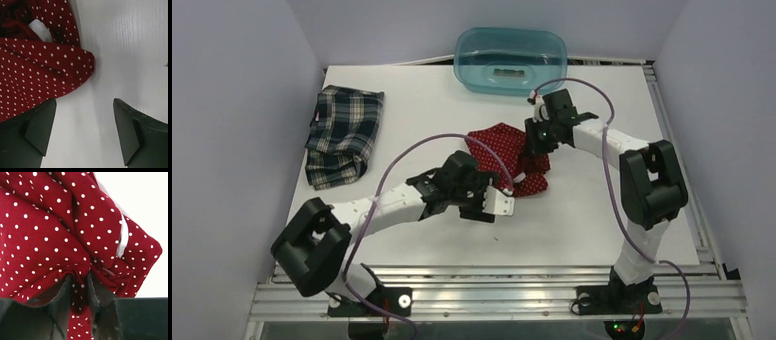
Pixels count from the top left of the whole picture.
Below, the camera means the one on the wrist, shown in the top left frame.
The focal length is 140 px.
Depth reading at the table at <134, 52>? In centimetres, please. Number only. 18.0
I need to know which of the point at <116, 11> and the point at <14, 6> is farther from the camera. point at <14, 6>
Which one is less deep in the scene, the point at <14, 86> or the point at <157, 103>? point at <157, 103>
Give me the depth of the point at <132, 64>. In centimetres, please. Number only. 18.4
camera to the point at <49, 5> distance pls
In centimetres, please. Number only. 20.7
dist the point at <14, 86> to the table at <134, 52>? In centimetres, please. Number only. 19.5
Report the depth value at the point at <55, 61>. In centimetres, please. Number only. 19.1
